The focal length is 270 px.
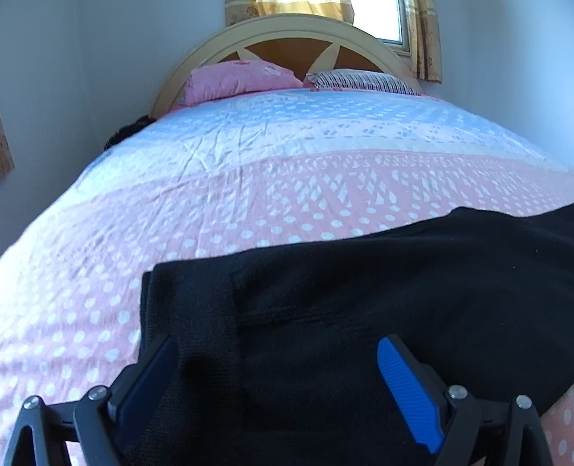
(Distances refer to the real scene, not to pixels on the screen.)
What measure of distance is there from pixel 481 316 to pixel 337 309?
3.35 inches

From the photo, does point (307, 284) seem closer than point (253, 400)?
No

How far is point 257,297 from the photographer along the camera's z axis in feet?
0.420

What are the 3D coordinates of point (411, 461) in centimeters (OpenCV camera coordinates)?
(4.8, 8.2, 6.3)

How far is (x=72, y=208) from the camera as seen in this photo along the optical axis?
0.314 meters

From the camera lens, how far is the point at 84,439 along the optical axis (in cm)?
3.4

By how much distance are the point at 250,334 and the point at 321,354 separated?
33 mm

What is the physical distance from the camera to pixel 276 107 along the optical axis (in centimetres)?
77.7

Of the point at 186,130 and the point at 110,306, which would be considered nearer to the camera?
the point at 110,306

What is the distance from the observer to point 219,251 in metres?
0.196

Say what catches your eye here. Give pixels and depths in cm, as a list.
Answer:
- bed [240,184]: 29.4 cm

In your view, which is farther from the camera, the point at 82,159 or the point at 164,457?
the point at 82,159

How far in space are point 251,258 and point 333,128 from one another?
402 mm

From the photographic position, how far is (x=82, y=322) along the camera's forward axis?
0.138 metres

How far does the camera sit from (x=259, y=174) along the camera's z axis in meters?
0.311

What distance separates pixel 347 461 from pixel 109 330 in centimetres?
15.4

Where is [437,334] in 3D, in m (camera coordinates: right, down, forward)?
(0.076, 0.048, 0.110)

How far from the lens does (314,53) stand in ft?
4.803
